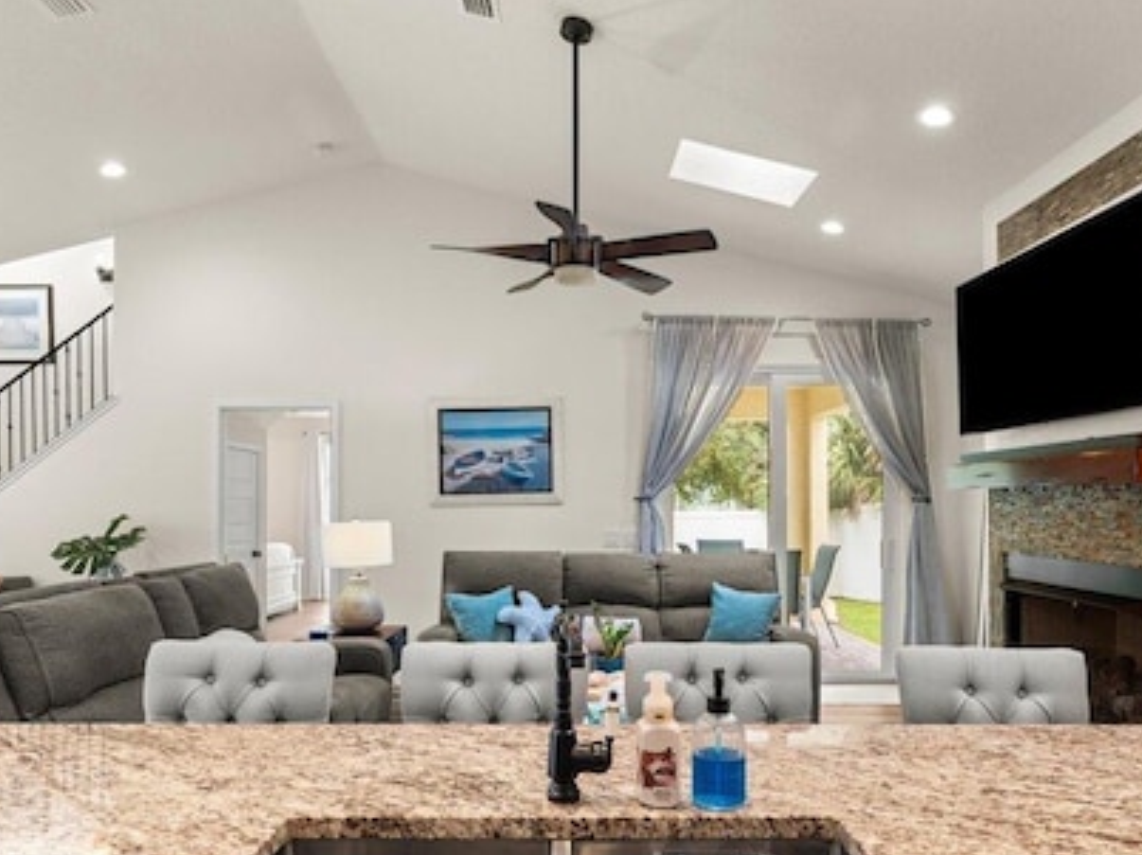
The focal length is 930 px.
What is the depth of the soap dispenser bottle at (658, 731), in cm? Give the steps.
Edges: (660, 670), (660, 808)
Real size ≈ 19.3 cm
Apparent size = 808 - 670 = 138 px
Distance = focal length · real size / apparent size = 930 · 19.3 / 138 = 130.1 cm
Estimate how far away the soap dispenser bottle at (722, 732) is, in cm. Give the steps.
Edges: (720, 668), (719, 812)
Real size ≈ 20.3 cm
Apparent size = √((720 - 719)² + (812 - 668)²) = 144 px
Distance = focal length · real size / apparent size = 930 · 20.3 / 144 = 131.1 cm
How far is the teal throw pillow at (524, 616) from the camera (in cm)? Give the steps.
Edges: (497, 615), (558, 615)
Real size ≈ 34.4 cm
Apparent size = 558 - 497 = 61 px
Distance = focal length · real size / apparent size = 930 · 34.4 / 61 = 524.5 cm
